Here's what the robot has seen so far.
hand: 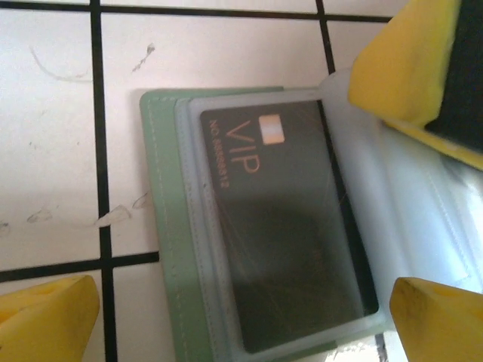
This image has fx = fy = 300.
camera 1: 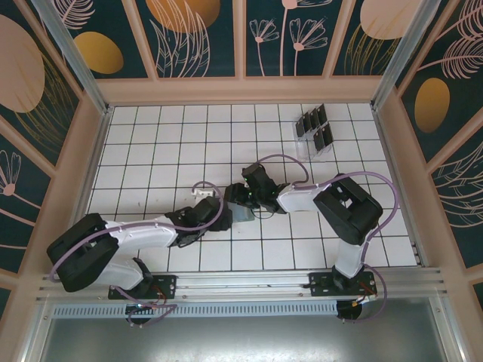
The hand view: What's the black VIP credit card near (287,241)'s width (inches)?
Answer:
2.0 inches.
